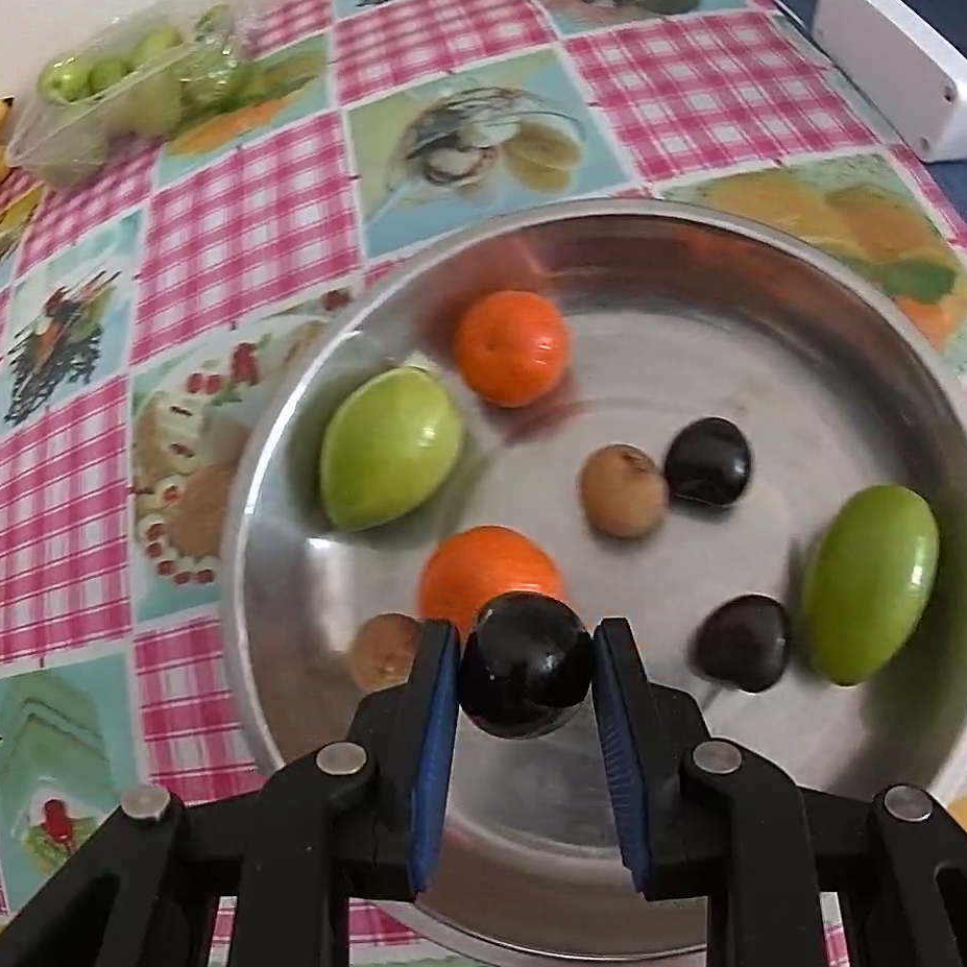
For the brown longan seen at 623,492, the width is 2.5 cm.
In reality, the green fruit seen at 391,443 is 4.8 cm wide.
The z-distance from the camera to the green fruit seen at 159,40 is 32.5 cm.
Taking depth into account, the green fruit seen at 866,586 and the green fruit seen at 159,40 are 51.6 cm apart.
